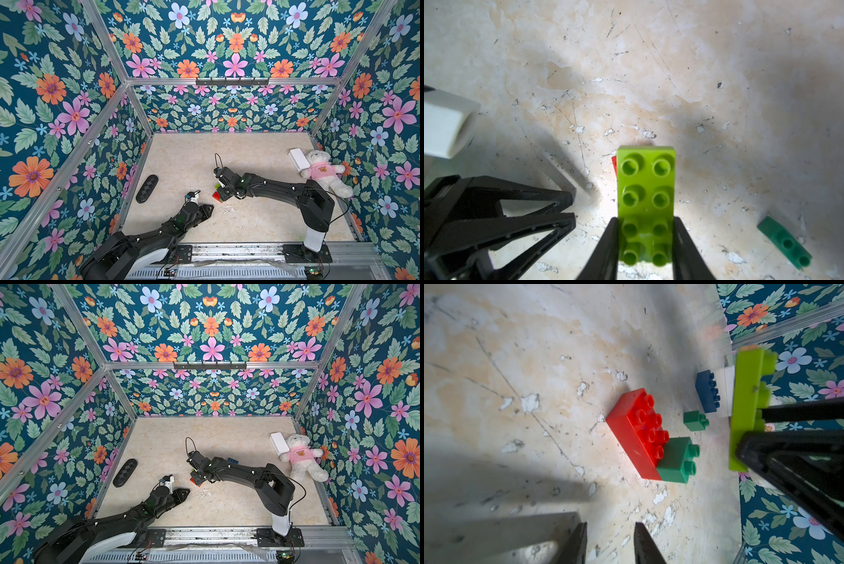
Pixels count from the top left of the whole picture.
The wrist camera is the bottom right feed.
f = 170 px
Q: Give the lateral move that would center the gripper on the blue brick at x=705, y=391. A rough figure will do. Tell me briefly.
A: It's 154 mm right.
Q: What left-right and up-down translation of the end effector aligns it with the red brick at x=634, y=432, leaving depth alone? A rough figure will do. Tell me briefly.
A: The offset is 15 mm right and 39 mm up.
Q: How far is the blue brick at x=705, y=391 beyond where the jaws currently end, along the gripper axis? A rough figure will do. Tell me briefly.
A: 218 mm from the fingertips.
